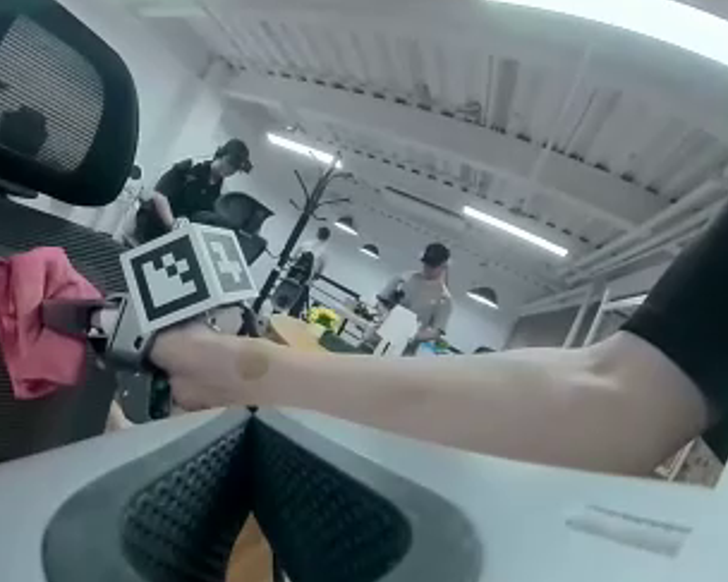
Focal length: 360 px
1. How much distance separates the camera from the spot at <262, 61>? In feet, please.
11.5 feet
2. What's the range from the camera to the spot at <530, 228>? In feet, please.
13.1 feet
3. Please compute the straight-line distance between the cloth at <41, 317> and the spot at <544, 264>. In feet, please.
17.4 feet
